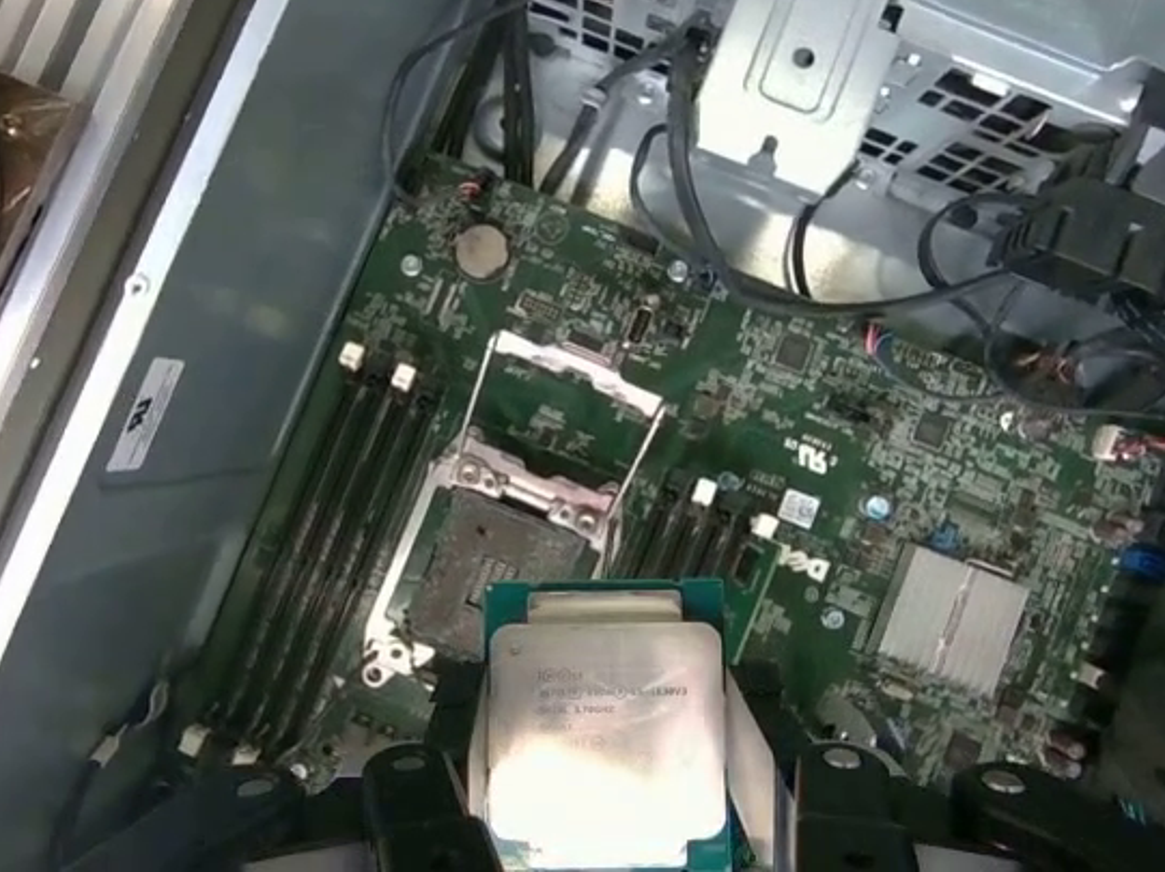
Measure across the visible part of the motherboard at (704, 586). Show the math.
True size ≈ 30.7 cm
Edge pixels: (289, 443), (1079, 715)
Size in pixels = √((1079 - 289)² + (715 - 443)²) = 836 px
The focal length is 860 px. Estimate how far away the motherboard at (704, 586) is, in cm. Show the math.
Depth = focal length × true size / size in pixels = 860 × 30.7 / 836 = 31.6 cm
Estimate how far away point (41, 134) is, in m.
0.345
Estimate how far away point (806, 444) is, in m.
0.318
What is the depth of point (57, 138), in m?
0.346
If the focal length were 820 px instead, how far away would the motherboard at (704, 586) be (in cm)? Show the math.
Depth = focal length × true size / size in pixels = 820 × 30.7 / 836 = 30.1 cm
